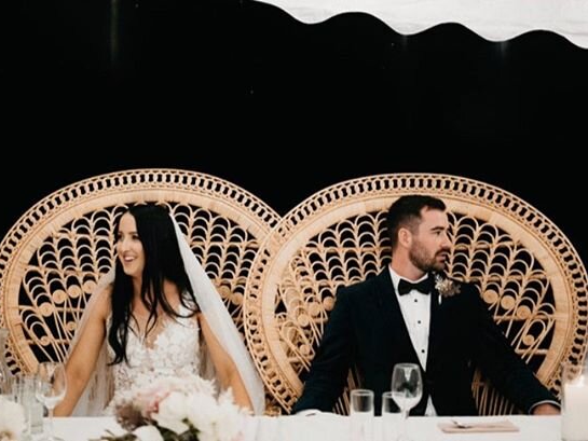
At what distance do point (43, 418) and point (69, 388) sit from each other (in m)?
0.93

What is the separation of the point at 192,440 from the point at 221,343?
5.32ft

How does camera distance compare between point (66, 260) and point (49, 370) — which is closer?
point (49, 370)

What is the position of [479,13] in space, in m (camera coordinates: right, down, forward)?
(0.51, -0.57, 2.54)

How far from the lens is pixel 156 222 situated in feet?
10.9

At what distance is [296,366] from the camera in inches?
134

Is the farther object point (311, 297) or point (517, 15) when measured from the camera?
point (311, 297)

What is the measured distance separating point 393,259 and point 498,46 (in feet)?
3.23

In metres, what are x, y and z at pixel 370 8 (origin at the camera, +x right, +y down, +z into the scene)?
(0.20, -0.56, 2.43)

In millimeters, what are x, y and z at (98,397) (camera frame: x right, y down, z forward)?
(-725, 657, 3391)

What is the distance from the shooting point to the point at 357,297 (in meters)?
3.32

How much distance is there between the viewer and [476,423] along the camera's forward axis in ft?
8.28

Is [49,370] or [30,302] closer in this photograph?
[49,370]

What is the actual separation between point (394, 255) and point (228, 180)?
0.72 metres

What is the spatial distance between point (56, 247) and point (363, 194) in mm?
1164

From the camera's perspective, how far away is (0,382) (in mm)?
2544

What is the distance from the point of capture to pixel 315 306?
11.2ft

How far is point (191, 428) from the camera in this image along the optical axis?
1.72 meters

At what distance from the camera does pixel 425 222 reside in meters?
3.33

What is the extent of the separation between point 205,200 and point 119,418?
5.58 feet

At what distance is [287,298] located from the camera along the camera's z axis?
3420 mm
